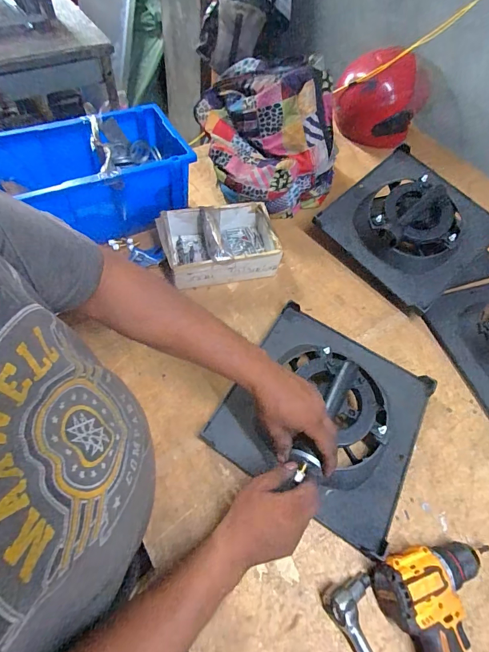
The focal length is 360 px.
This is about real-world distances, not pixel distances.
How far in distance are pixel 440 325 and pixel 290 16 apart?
121.5 centimetres

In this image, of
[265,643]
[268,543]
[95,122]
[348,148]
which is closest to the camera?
[268,543]

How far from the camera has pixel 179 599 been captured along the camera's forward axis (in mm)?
387

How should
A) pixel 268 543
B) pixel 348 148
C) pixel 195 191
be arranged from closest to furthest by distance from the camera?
pixel 268 543 < pixel 195 191 < pixel 348 148

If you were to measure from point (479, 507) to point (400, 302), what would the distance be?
0.363 m

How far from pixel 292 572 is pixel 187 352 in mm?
333

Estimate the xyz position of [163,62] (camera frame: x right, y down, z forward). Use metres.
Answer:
(-0.455, -1.494, 1.871)

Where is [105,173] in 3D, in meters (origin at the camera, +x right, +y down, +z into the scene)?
(-0.240, -0.267, 0.591)

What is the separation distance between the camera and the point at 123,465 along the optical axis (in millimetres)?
345

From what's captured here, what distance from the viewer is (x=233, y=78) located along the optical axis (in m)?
0.766

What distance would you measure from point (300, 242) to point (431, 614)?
2.142ft

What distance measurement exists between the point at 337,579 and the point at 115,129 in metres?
0.863

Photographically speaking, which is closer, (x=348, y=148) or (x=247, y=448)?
(x=247, y=448)

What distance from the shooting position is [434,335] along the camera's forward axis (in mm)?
705

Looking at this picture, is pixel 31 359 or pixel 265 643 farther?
pixel 265 643

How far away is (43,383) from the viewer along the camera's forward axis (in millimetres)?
266

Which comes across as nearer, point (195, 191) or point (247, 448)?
point (247, 448)

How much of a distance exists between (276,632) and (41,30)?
6.033ft

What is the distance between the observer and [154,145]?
0.770 metres

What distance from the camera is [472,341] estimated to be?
69.4 cm

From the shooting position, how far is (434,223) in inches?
26.87

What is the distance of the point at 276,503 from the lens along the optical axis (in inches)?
17.12

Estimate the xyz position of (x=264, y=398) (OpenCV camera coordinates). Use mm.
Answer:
(25, 86, 452)
